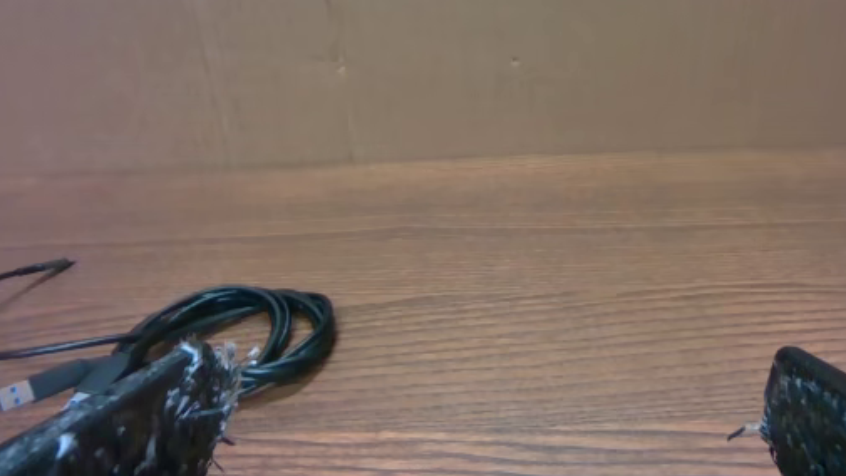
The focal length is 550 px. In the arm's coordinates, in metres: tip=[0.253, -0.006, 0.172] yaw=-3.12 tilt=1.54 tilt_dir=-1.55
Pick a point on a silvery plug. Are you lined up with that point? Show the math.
Silvery plug: at (14, 394)
Going straight down, the gripper lands: below the image
Offset right in the image ≈ -0.311 m
Offset up in the image ≈ 0.167 m
Image right, in the arm's axes = (cos(yaw), sin(yaw)) = (cos(-3.12), sin(-3.12)) = (-1.000, -0.022)
Image up, in the arm's axes = (-sin(yaw), cos(yaw)) = (0.022, -1.000)
Move = offset right * image right + offset up * image up = -0.311 * (-1.000, -0.022) + 0.167 * (0.022, -1.000) = (0.315, -0.160) m
New position = tip + move = (0.253, -0.006) + (0.315, -0.160) = (0.568, -0.166) m
Distance to move = sqrt(0.315^2 + (-0.160)^2) = 0.353 m
Lined up (within 0.02 m)? 0.353 >= 0.02, so no
